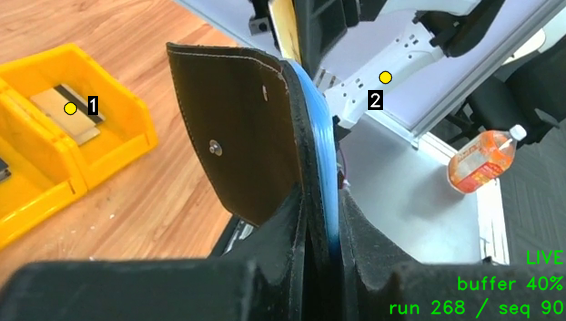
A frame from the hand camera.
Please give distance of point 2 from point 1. around 46.4 centimeters
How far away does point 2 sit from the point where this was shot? around 57.8 centimeters
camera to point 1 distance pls around 59.9 centimeters
